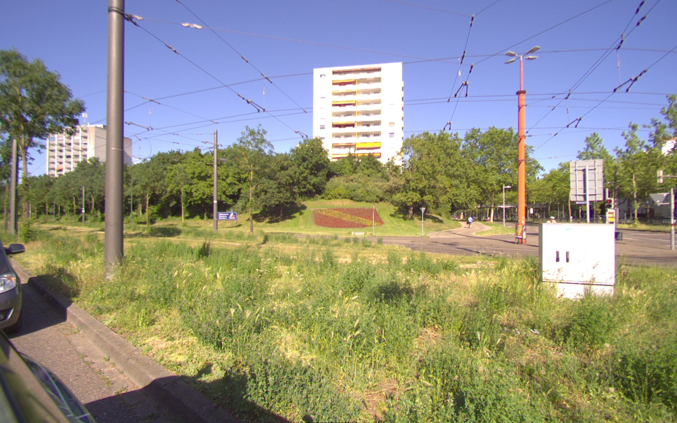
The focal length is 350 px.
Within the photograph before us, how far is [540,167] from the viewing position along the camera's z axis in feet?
230

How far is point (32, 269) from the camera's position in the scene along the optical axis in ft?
29.0

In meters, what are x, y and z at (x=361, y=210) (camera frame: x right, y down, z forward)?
(4.00, 0.11, 50.06)

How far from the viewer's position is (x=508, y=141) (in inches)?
2728

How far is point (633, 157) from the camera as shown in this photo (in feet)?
143

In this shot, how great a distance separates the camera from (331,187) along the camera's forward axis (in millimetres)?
55016

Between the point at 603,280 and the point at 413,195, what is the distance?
3849 centimetres

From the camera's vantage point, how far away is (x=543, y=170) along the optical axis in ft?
229

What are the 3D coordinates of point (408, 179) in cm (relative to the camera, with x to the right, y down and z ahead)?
(942, -375, 4377)

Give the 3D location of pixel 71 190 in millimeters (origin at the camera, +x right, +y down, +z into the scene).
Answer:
(-44760, -3342, 60086)

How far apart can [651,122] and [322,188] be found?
39.5 m

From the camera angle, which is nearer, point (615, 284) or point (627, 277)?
point (615, 284)

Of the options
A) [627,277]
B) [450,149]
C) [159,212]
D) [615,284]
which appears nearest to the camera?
[615,284]

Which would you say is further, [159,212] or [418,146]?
[159,212]

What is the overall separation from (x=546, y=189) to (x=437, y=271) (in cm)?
7976

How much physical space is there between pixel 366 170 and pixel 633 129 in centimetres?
3601

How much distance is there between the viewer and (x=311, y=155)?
52996 mm

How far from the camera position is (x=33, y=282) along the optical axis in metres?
7.35

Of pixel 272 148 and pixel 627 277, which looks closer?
pixel 627 277

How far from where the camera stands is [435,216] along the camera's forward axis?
57027mm

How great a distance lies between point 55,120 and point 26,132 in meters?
1.45

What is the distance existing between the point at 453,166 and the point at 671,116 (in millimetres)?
37010

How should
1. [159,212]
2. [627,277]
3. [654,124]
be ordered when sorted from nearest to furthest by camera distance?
[627,277] → [654,124] → [159,212]
